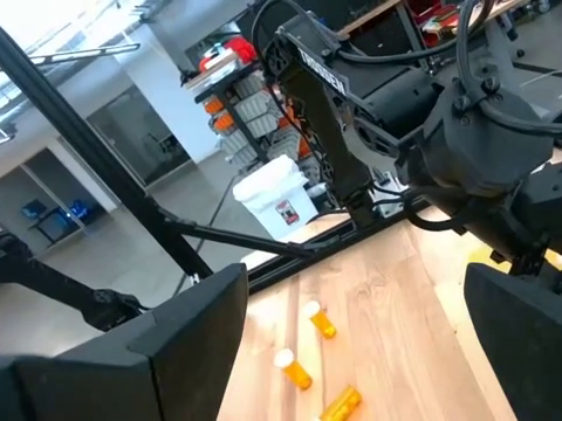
Let me know whether pixel (244, 163) is farther from the camera than 4.2m. nope
Seen from the camera, which is farther off, pixel (104, 340) or pixel (348, 160)? pixel (348, 160)
how far between pixel (104, 340) and pixel (223, 180)
Roughly is fine. 5.2m
What depth does the camera see pixel (379, 197) at? Roughly is fine. 0.7m
